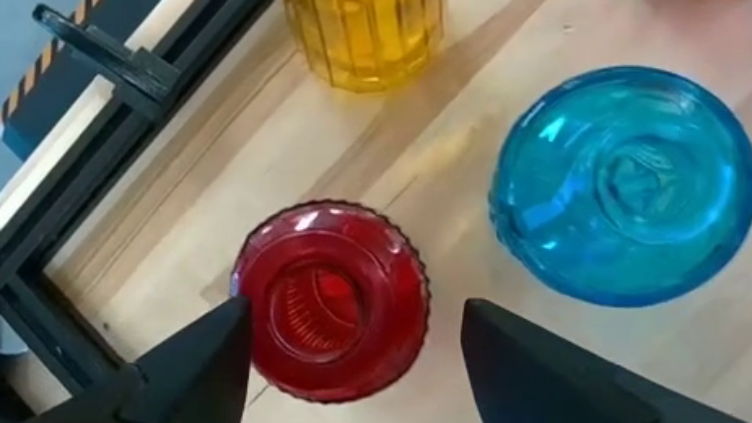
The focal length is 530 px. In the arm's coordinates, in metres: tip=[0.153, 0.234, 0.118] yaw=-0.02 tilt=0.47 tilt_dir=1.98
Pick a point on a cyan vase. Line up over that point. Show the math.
Cyan vase: pixel (624, 179)
Where the gripper would land: (366, 322)
Error right in the image ≈ 0.063 m
Error up in the image ≈ 0.034 m
Image right, in the arm's axes = (cos(yaw), sin(yaw)) = (cos(-0.02), sin(-0.02)) = (1.000, -0.020)
Image up, in the arm's axes = (-sin(yaw), cos(yaw)) = (0.020, 1.000)
Move = error right * image right + error up * image up = 0.063 * (1.000, -0.020) + 0.034 * (0.020, 1.000) = (0.064, 0.033) m
Target = tip + move = (0.153, 0.234) + (0.064, 0.033) = (0.217, 0.267) m
Distance to move = sqrt(0.064^2 + 0.033^2) = 0.072 m
Lined up before moving (within 0.02 m)? 0.072 >= 0.02, so no
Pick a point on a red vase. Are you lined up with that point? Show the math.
Red vase: pixel (331, 300)
Where the gripper would land: (366, 322)
Error right in the image ≈ -0.007 m
Error up in the image ≈ 0.005 m
Image right, in the arm's axes = (cos(yaw), sin(yaw)) = (cos(-0.02), sin(-0.02)) = (1.000, -0.020)
Image up, in the arm's axes = (-sin(yaw), cos(yaw)) = (0.020, 1.000)
Move = error right * image right + error up * image up = -0.007 * (1.000, -0.020) + 0.005 * (0.020, 1.000) = (-0.007, 0.005) m
Target = tip + move = (0.153, 0.234) + (-0.007, 0.005) = (0.146, 0.239) m
Distance to move = sqrt((-0.007)^2 + 0.005^2) = 0.009 m
Lined up (within 0.02 m)? 0.009 < 0.02, so yes
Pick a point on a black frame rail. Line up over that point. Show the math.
Black frame rail: pixel (96, 171)
Where the gripper would land: (366, 322)
Error right in the image ≈ -0.141 m
Error up in the image ≈ 0.058 m
Image right, in the arm's axes = (cos(yaw), sin(yaw)) = (cos(-0.02), sin(-0.02)) = (1.000, -0.020)
Image up, in the arm's axes = (-sin(yaw), cos(yaw)) = (0.020, 1.000)
Move = error right * image right + error up * image up = -0.141 * (1.000, -0.020) + 0.058 * (0.020, 1.000) = (-0.140, 0.061) m
Target = tip + move = (0.153, 0.234) + (-0.140, 0.061) = (0.013, 0.295) m
Distance to move = sqrt((-0.140)^2 + 0.061^2) = 0.153 m
Lined up before moving (within 0.02 m)? 0.153 >= 0.02, so no
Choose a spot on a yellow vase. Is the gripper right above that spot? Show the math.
Yellow vase: pixel (360, 2)
Where the gripper would land: (366, 322)
Error right in the image ≈ -0.007 m
Error up in the image ≈ 0.095 m
Image right, in the arm's axes = (cos(yaw), sin(yaw)) = (cos(-0.02), sin(-0.02)) = (1.000, -0.020)
Image up, in the arm's axes = (-sin(yaw), cos(yaw)) = (0.020, 1.000)
Move = error right * image right + error up * image up = -0.007 * (1.000, -0.020) + 0.095 * (0.020, 1.000) = (-0.005, 0.095) m
Target = tip + move = (0.153, 0.234) + (-0.005, 0.095) = (0.148, 0.329) m
Distance to move = sqrt((-0.005)^2 + 0.095^2) = 0.095 m
Lined up (within 0.02 m)? 0.095 >= 0.02, so no
